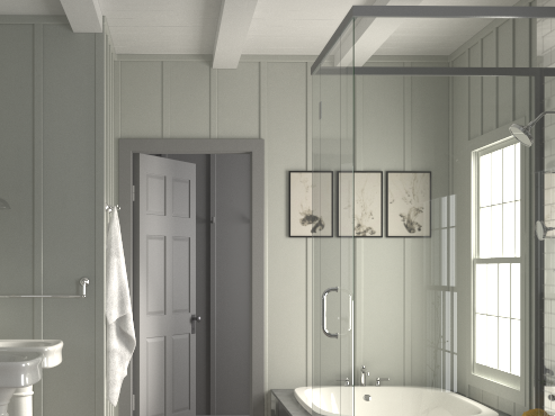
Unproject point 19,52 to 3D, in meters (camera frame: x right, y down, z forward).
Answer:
(-1.51, -0.92, 5.80)

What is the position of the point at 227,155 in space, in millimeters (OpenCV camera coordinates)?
(-412, -429, 8237)

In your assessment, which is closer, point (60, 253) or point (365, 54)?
point (365, 54)

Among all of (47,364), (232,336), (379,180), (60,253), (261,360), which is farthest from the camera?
(232,336)

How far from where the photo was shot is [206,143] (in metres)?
6.89

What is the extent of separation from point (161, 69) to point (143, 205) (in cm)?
95

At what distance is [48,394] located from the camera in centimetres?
570

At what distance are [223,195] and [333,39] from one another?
12.3 feet

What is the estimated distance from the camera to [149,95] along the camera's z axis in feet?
22.6

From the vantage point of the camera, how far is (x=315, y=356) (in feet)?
16.7

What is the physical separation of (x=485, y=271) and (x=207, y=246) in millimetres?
4310

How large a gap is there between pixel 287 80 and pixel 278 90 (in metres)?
0.09

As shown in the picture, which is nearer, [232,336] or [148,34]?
[148,34]

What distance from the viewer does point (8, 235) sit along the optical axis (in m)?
5.73

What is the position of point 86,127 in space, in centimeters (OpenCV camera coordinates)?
(-112, -47, 581)

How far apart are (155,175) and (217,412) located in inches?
86.2

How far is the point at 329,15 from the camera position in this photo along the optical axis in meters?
5.95

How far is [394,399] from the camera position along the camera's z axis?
4.04m

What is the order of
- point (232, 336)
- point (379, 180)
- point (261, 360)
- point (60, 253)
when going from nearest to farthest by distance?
1. point (379, 180)
2. point (60, 253)
3. point (261, 360)
4. point (232, 336)

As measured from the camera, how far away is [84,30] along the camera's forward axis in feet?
19.0

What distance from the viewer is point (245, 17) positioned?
5.56m

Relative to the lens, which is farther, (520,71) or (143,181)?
(143,181)

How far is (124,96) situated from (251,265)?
1.47 metres
